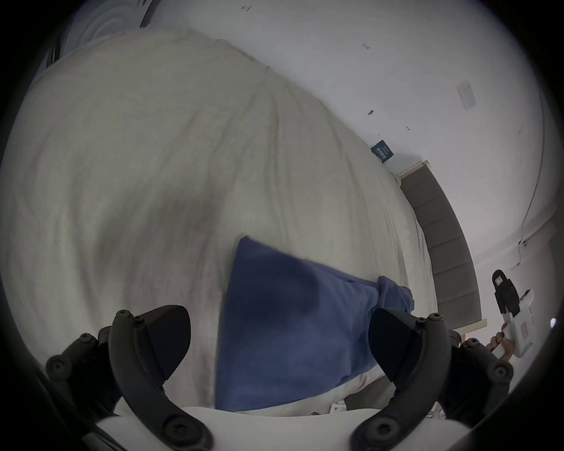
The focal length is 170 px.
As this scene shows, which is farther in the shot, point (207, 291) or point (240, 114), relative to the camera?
point (240, 114)

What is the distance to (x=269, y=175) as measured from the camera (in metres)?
0.213

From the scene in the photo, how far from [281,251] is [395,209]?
2.185 feet

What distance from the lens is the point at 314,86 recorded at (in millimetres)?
739

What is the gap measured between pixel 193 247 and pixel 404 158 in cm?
148.2

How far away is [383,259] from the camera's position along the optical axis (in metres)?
0.353

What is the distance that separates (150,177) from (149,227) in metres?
0.050

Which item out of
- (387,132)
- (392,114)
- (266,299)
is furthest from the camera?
(387,132)

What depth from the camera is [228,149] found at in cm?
18.8

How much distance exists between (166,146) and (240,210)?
0.111 meters

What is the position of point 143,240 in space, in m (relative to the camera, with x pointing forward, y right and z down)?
(0.101, -0.108, 0.011)

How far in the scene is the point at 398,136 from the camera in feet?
2.922

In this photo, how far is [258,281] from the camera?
0.476 ft

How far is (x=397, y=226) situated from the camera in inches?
20.86

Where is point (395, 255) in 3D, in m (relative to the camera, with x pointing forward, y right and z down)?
(0.421, 0.338, 0.088)

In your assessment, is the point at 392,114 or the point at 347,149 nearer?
the point at 347,149

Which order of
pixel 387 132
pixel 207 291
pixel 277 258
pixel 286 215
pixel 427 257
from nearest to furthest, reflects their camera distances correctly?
pixel 207 291, pixel 277 258, pixel 286 215, pixel 427 257, pixel 387 132

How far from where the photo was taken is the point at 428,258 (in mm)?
696

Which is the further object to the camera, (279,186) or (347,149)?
(347,149)

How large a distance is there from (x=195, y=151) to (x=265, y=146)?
10.9 cm

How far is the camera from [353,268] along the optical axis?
25.8cm

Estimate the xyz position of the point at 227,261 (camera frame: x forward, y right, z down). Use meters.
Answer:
(0.139, -0.047, 0.031)

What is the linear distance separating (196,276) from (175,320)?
0.057m
